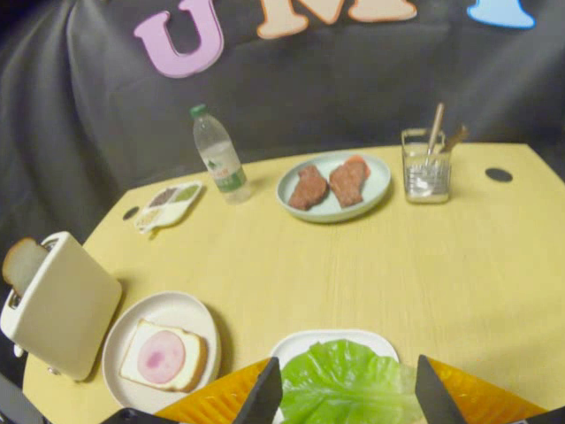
The Euclidean distance from the surface at [346, 74] to the surface at [352, 96] measures 7 centimeters.
Between the surface at [385, 391] and the surface at [179, 334], the distance is 26 centimeters.
In this image, the depth of the surface at [300, 253] is roughly 42 centimeters.
The camera is separated from the surface at [346, 74] by 61 centimeters.
The image puts the surface at [352, 96] at a depth of 65 centimeters.
The segment joining the surface at [158, 266] and the surface at [300, 253] has a length of 27 centimeters.
